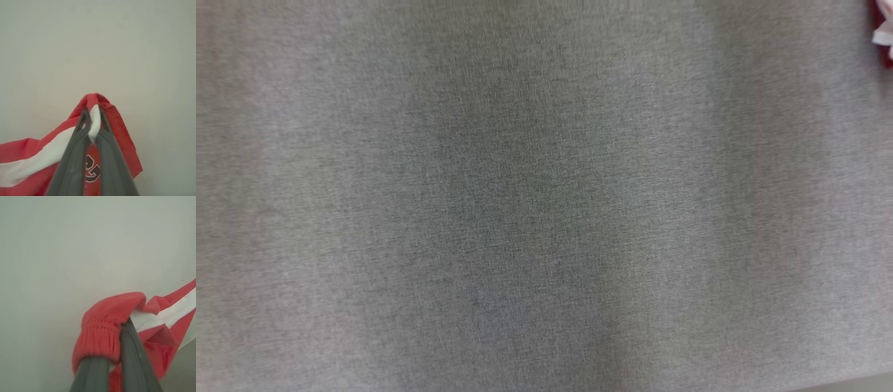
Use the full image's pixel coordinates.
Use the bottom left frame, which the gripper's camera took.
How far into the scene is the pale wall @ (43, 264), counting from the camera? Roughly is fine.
23 centimeters.

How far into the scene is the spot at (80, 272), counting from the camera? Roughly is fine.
27 centimeters.

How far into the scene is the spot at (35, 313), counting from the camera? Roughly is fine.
25 centimeters.

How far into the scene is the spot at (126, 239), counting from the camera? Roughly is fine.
30 centimeters.

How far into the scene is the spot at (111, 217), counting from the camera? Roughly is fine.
27 centimeters.

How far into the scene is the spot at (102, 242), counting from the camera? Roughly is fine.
27 centimeters.

